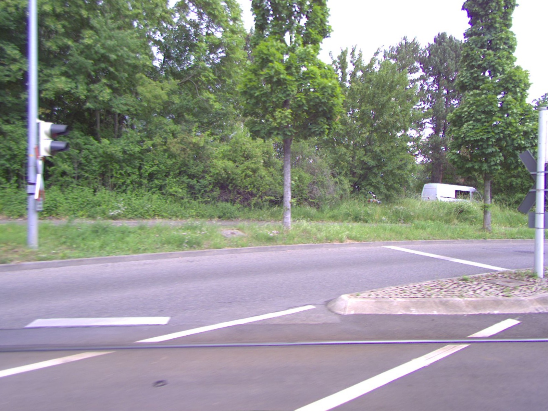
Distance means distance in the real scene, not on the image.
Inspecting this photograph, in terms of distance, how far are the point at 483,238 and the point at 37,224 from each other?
1561 cm

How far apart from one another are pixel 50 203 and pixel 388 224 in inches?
507

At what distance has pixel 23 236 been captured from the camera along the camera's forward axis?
7754mm

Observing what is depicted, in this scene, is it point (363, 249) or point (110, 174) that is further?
point (110, 174)

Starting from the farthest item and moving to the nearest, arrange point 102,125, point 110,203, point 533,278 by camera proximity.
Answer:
point 102,125
point 110,203
point 533,278

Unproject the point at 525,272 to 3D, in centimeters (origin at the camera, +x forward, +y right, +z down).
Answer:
(677, 491, 126)

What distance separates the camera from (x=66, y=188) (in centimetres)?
1278

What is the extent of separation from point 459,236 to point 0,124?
1763cm

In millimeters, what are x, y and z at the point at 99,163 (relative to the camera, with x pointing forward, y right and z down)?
(13522, -7116, -1650)

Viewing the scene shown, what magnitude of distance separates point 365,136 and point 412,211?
5.84 metres

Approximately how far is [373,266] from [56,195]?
36.8 feet

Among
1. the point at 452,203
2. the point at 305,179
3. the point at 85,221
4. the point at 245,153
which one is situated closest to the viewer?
the point at 85,221

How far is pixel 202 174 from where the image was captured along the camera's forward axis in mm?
15628

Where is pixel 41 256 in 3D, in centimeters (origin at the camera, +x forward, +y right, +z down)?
(684, -484, 102)

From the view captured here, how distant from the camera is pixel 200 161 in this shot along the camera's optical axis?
15476mm

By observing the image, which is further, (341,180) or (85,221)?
(341,180)

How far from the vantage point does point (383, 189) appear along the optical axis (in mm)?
20325

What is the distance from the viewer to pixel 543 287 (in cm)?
557

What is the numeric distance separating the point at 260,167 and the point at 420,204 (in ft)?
32.8

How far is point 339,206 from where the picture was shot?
1776cm

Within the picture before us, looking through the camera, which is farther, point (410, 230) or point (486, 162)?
point (486, 162)

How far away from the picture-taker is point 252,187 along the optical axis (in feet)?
54.1

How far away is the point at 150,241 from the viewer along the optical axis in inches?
343
